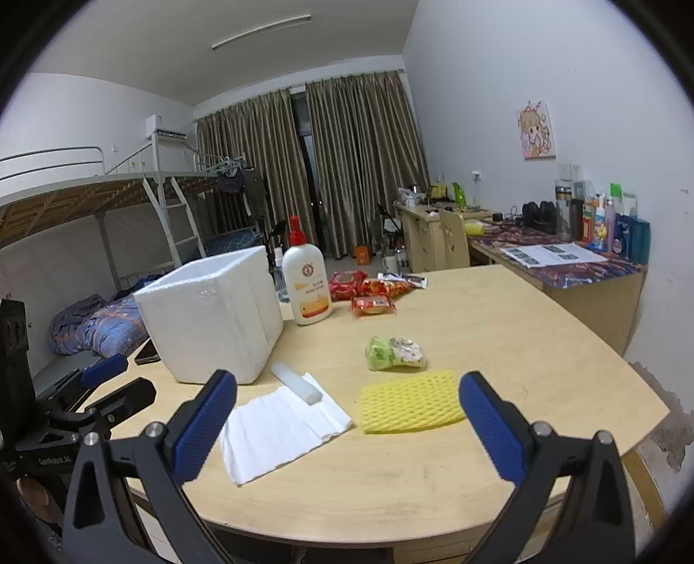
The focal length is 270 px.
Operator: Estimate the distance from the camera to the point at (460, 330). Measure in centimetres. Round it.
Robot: 39
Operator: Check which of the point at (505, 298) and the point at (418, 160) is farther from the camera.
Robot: point at (418, 160)
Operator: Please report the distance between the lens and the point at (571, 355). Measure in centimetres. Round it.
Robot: 27
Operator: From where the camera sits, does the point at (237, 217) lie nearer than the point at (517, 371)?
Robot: no
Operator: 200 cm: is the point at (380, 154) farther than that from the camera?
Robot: yes
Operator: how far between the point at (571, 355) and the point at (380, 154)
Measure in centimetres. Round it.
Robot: 367
